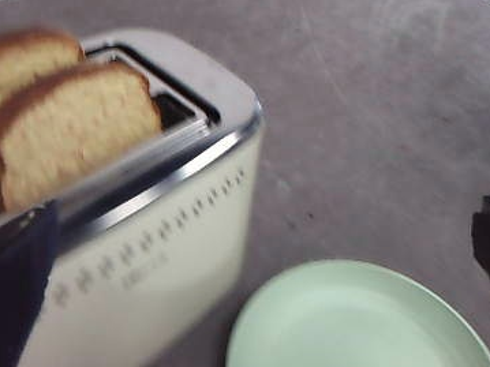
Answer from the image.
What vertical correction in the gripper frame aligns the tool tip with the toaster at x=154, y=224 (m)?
down 0.124 metres
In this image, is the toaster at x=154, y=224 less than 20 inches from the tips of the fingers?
yes
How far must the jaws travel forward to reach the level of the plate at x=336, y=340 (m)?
0.270 metres
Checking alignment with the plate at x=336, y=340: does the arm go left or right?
right
